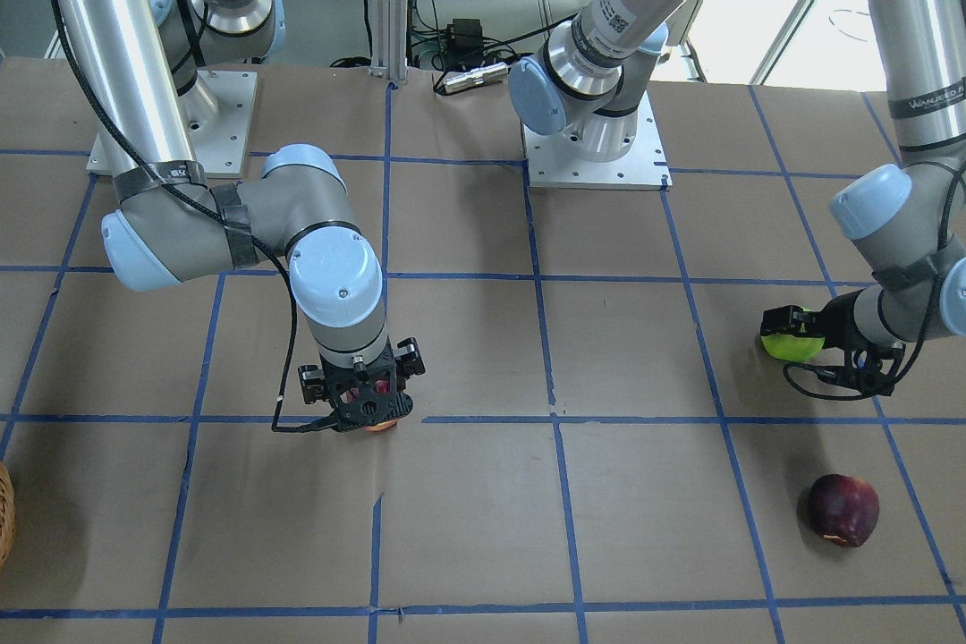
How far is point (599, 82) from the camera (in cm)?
87.6
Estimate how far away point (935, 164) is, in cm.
63.3
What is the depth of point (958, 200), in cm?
61.6
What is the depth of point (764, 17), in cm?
242.3
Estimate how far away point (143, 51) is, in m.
0.540
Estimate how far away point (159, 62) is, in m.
0.555
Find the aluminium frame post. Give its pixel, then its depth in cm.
(389, 18), 109.0 cm
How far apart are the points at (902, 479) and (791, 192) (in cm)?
51.1
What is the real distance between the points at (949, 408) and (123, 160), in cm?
110.8
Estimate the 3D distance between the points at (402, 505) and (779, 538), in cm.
48.4
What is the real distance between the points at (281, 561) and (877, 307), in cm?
75.3
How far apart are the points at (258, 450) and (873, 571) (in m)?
0.796
